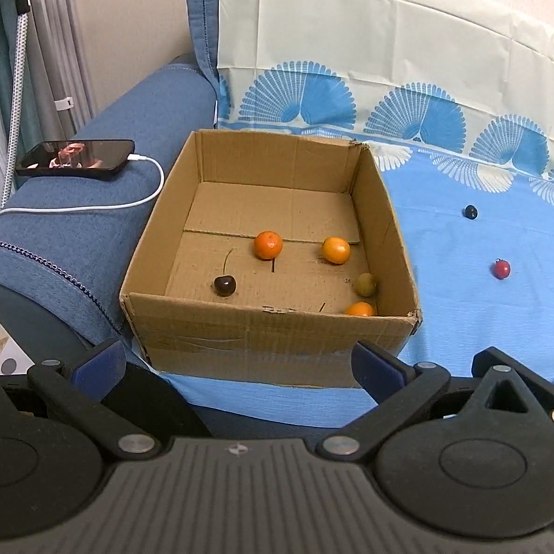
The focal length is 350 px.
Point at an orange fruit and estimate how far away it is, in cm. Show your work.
Location: (267, 244)
Edges: (253, 245), (282, 245)
Apparent size = 282 - 253 = 29 px
True size ≈ 3.9 cm
Depth = focal length * true size / apparent size = 350 * 3.9 / 29 = 47.1 cm
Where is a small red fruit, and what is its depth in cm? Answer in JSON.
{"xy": [501, 269], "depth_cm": 45.7}
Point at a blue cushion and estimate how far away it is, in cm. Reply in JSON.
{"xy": [67, 261], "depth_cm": 30.7}
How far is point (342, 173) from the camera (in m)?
0.545
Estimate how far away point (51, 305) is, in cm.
27.8
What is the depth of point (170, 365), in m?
0.365
